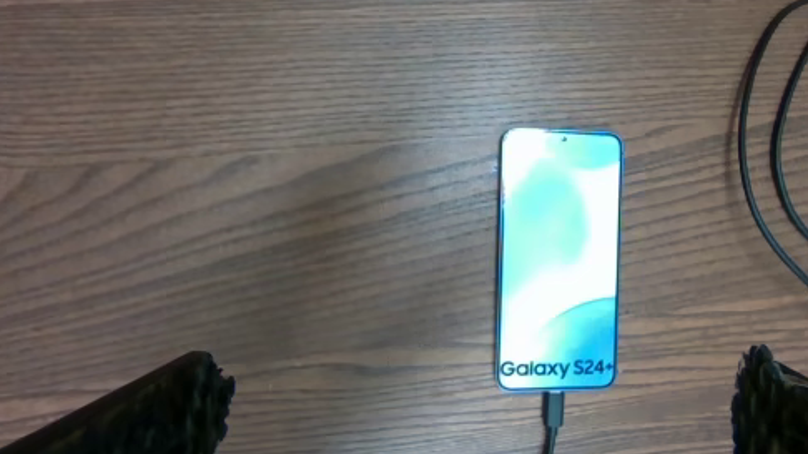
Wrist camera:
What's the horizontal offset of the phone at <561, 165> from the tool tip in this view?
right 0.05 m
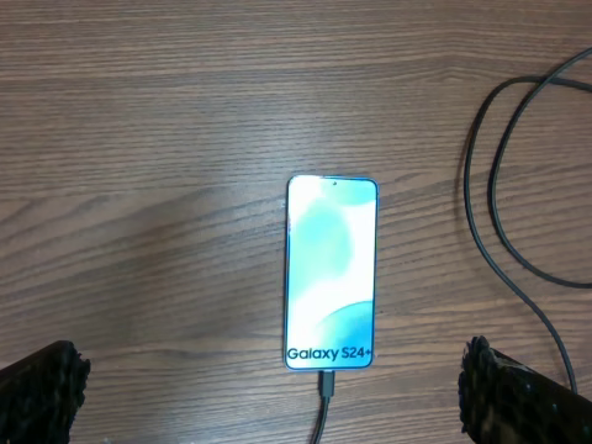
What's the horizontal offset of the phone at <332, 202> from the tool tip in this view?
right 0.05 m
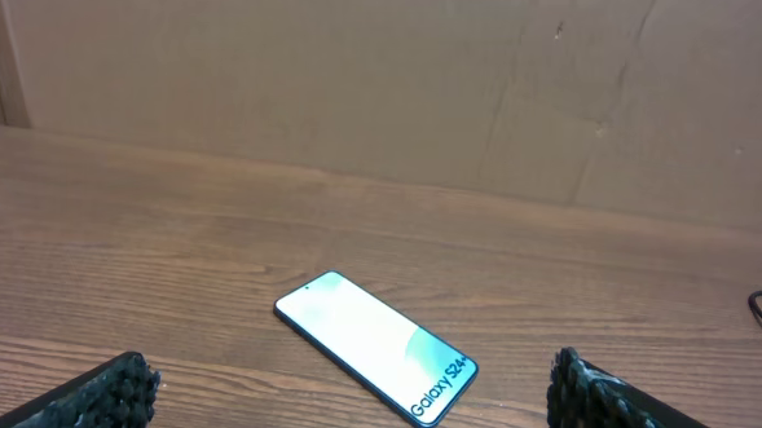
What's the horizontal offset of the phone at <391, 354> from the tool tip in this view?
right 0.03 m
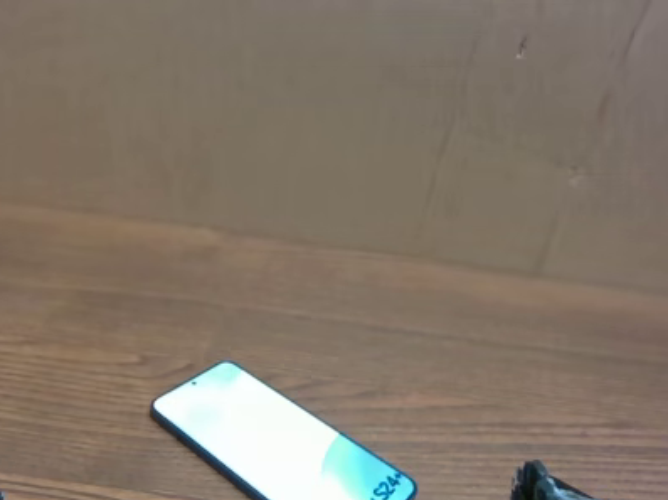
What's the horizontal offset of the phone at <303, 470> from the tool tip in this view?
right 0.03 m
